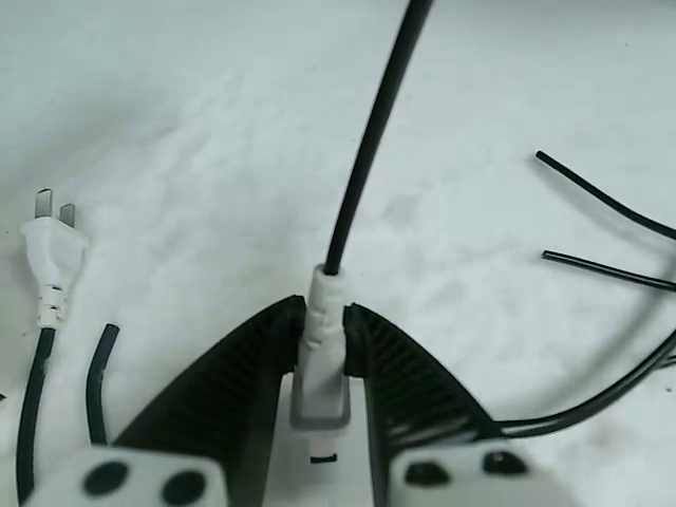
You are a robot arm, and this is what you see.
[request] How far does the camera sit from the spot at pixel (561,207)?
Options: 8.0 inches | 12.9 inches | 20.7 inches
[reply] 8.0 inches
[request] How far away does the spot at pixel (650,134) sit from the point where this was shot?
Options: 6.0 inches | 9.1 inches
[reply] 9.1 inches
[request] Please tell me the depth of the spot at pixel (135,194) as seen from the camera.
Options: 4.5 inches | 8.1 inches | 14.7 inches
[reply] 8.1 inches
[request] Please give distance of the spot at pixel (361,423) from the spot at pixel (561,207).
Options: 11.0 inches | 16.4 inches | 4.9 inches | 7.4 inches
[reply] 4.9 inches
[request] distance camera the spot at pixel (361,423)
Options: 5.9 inches | 3.0 inches
[reply] 5.9 inches
[request] I want the one farther from the camera, the spot at pixel (107,124) or the spot at pixel (375,421).
Options: the spot at pixel (107,124) | the spot at pixel (375,421)
[reply] the spot at pixel (107,124)
[request] Can you tell if the spot at pixel (282,75) is more than 20 inches away from the camera?
Options: Yes | No
[reply] No
